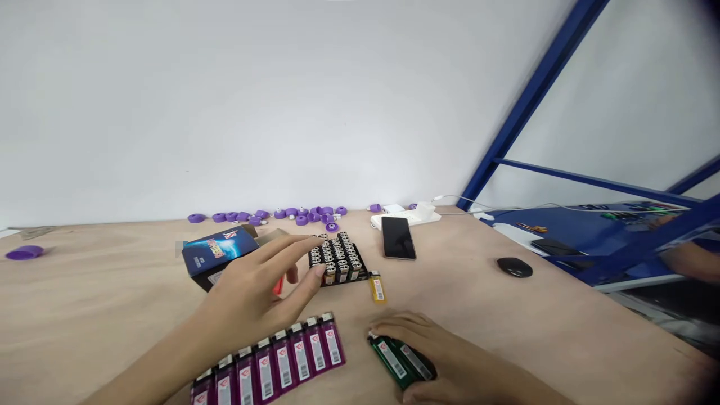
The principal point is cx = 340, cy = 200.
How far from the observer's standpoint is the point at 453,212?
658mm

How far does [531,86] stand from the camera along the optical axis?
0.433m

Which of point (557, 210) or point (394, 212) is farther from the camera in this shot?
point (557, 210)

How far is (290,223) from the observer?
56.1 centimetres

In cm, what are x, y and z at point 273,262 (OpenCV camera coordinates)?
(-5.4, 6.6, 14.0)

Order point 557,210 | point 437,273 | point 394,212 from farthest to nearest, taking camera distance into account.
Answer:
point 557,210 → point 394,212 → point 437,273

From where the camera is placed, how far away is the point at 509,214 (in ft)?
2.502

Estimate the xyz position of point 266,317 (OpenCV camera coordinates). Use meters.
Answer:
(-0.058, 0.120, 0.135)

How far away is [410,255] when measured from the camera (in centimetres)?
42.7

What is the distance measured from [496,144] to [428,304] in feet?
2.042

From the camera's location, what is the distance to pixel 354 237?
0.496 m

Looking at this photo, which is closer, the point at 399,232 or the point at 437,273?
the point at 437,273

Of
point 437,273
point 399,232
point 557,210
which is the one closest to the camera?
point 437,273

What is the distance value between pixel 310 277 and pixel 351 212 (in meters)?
0.478

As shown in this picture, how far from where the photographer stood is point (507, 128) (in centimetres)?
50.6

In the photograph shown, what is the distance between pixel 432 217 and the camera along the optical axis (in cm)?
55.6

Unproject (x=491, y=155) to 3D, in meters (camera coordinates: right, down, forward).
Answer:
(0.487, -0.192, 0.561)

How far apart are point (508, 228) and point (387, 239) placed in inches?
19.96

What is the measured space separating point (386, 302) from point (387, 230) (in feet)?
0.726

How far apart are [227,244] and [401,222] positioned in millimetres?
445

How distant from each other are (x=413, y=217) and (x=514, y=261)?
25.9cm

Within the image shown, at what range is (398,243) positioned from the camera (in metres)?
0.451
